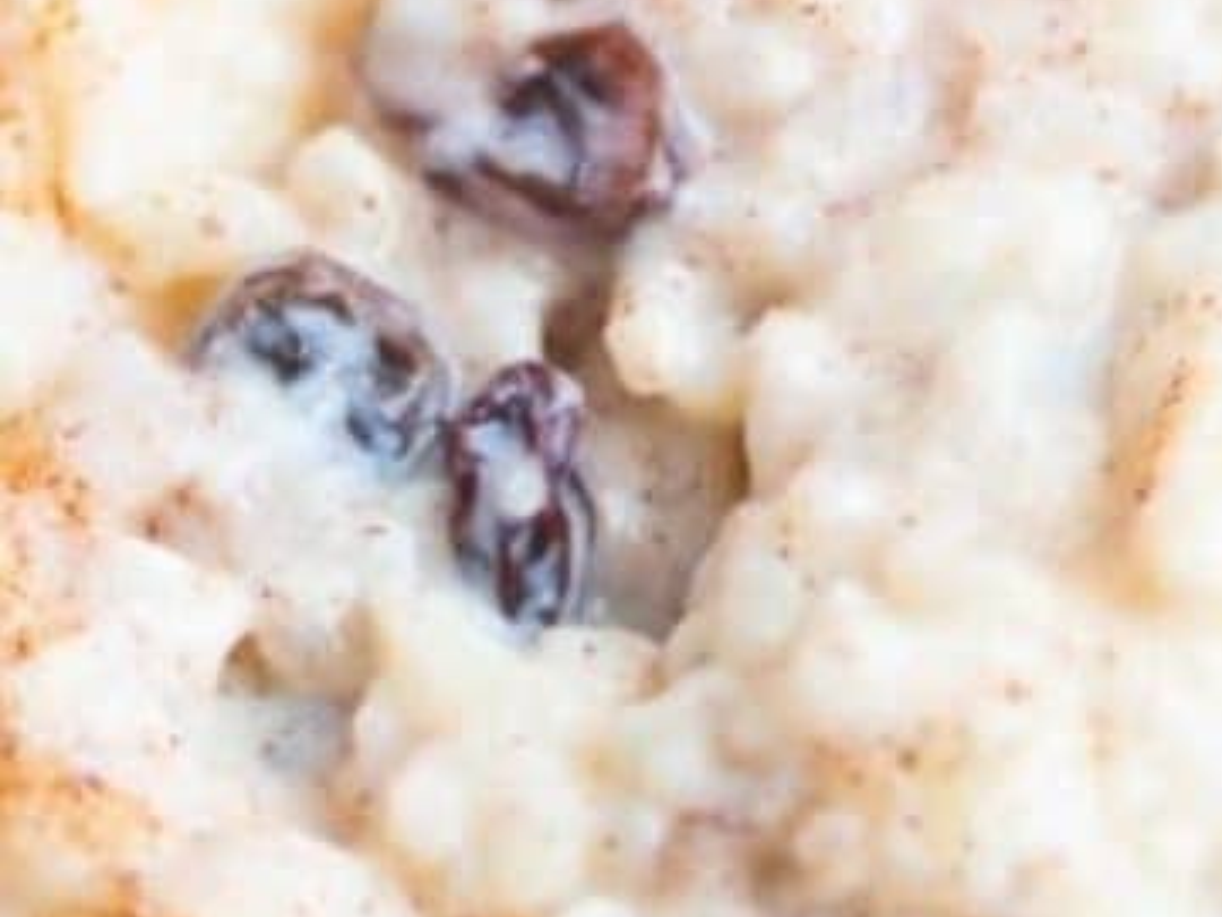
Q1. For a two-finger grasp, how wide is the wrinkled raisin seen at 524,103?
A1. 0.4 inches

Q2. What is the true length of the wrinkled raisin seen at 524,103, not its size in pixels?
A2. 0.6 inches

Q3. What's the z-distance of the wrinkled raisin seen at 524,103 from the camera?
A3. 11.3 inches

